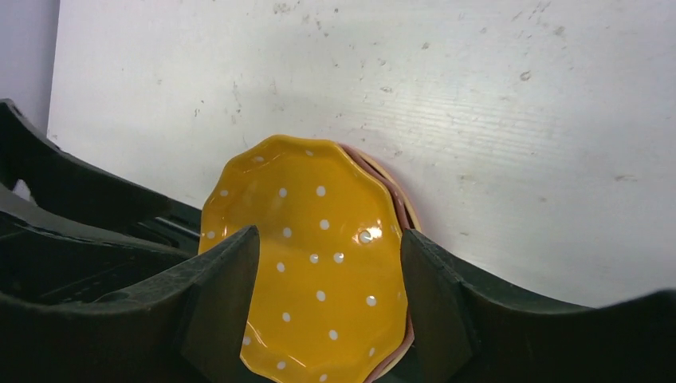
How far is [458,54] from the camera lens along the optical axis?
10.33 inches

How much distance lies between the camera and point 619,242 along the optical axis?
8.47 inches

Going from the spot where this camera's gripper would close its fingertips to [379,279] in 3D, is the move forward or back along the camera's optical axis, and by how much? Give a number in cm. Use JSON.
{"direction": "forward", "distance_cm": 9.1}

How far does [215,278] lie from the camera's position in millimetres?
94

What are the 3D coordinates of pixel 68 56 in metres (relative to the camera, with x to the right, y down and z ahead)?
(-0.430, -0.217, 0.549)

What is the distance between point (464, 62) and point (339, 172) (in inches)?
4.97

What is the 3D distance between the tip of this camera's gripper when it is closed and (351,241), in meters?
0.105

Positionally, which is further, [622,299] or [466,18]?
[466,18]

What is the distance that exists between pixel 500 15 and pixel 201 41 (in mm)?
317

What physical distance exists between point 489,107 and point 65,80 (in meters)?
0.638

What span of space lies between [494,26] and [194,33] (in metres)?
0.328

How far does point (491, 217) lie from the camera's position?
251mm

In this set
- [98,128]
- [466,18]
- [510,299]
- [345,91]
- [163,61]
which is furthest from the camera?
[98,128]

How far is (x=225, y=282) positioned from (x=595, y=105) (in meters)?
0.247

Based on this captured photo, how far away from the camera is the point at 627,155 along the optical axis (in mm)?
213

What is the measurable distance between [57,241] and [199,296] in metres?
0.116

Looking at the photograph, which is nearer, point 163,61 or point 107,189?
point 107,189

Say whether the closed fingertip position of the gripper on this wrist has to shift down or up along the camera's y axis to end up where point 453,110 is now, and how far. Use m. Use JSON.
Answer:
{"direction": "up", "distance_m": 0.080}

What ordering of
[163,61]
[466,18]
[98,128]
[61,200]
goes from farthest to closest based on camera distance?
[98,128] > [163,61] > [466,18] > [61,200]

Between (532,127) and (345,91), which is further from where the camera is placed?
(345,91)

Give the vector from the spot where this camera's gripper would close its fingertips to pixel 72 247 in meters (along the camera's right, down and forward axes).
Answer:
(-0.119, 0.008, 0.009)

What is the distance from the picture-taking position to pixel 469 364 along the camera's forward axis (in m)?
0.074

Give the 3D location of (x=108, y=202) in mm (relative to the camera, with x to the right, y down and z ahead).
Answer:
(-166, 8, 251)

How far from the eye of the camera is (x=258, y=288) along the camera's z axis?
0.970ft

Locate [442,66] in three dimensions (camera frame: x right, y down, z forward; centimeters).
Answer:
(8.3, -9.7, 26.8)

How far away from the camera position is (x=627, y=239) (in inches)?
8.40

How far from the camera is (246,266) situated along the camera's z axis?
0.127m
